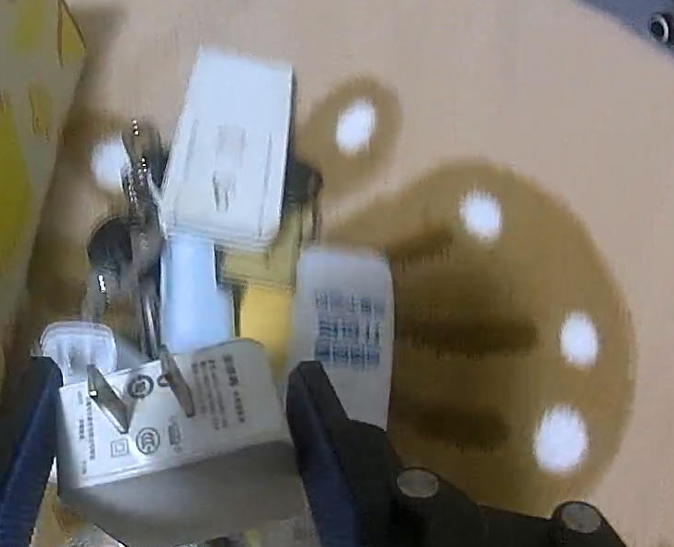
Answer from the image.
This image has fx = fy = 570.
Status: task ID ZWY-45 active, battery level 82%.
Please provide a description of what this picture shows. A dark gripper holds a white two-pronged charger above a cluster of white, yellow and dark objects on a beige surface with a brown pattern and bright white spots.
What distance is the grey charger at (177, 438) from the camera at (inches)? 3.8 inches
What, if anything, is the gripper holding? The gripper is holding a white charger with two flat metal prongs.
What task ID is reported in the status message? The reported task ID is ZWY-45.
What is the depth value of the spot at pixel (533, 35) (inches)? 12.0 inches
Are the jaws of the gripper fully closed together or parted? Parted
